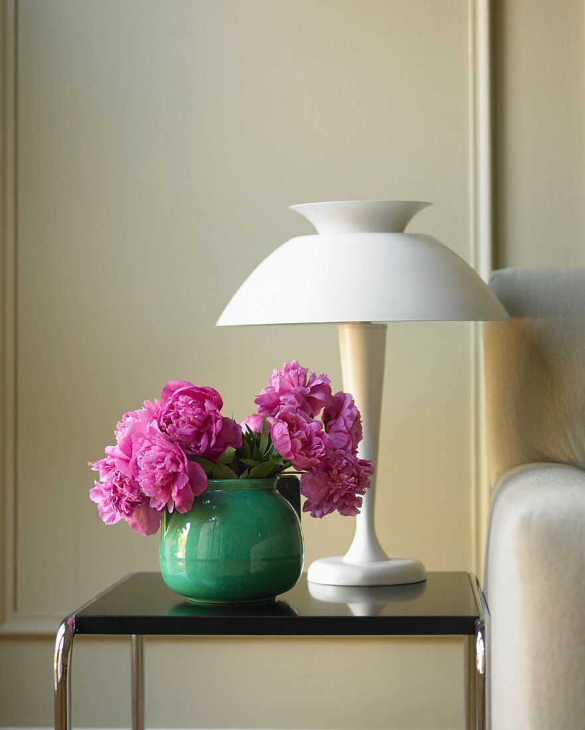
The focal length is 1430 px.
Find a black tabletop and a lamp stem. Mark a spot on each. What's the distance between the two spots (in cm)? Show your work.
Black tabletop: at (287, 610), depth ≈ 159.4 cm
Lamp stem: at (368, 405), depth ≈ 181.4 cm
Gap across the image ≈ 24.5 cm
Depth gap = 181.4 - 159.4 = 22.0 cm
Distance = √(gap across the image² + depth gap²) = √(24.5² + 22.0²) = 32.9 cm
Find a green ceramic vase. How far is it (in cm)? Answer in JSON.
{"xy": [232, 543], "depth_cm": 156.4}
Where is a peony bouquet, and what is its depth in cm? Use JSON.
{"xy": [234, 448], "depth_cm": 159.8}
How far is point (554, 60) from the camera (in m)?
2.191
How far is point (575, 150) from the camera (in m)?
2.194
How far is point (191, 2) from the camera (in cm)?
223.1
